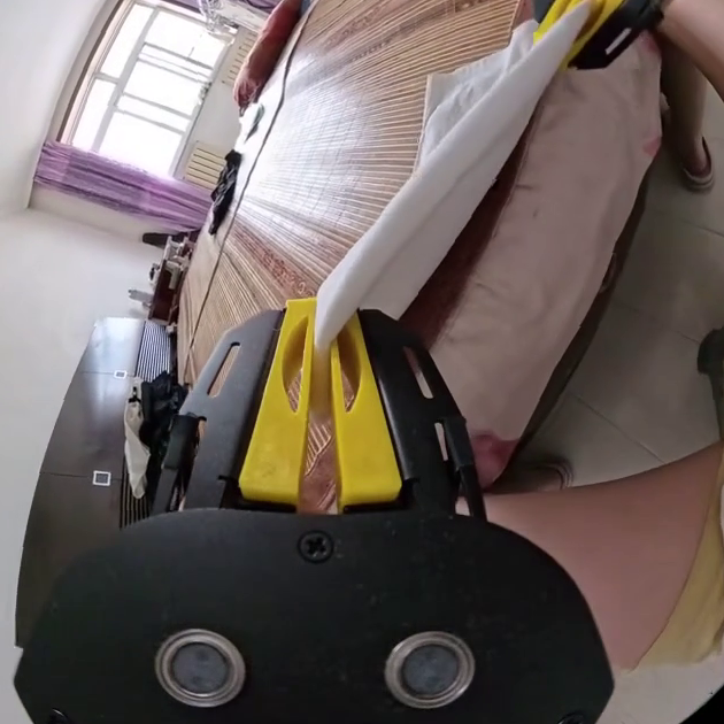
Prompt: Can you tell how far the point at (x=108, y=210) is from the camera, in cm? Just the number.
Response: 365.8

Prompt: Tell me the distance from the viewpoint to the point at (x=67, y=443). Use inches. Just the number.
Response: 51.7

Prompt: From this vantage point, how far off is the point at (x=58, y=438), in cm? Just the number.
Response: 129.8

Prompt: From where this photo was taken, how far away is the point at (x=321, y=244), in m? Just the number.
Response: 0.682

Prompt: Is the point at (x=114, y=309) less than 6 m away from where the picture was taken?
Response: yes

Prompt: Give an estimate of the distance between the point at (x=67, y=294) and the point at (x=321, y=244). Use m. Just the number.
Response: 3.350

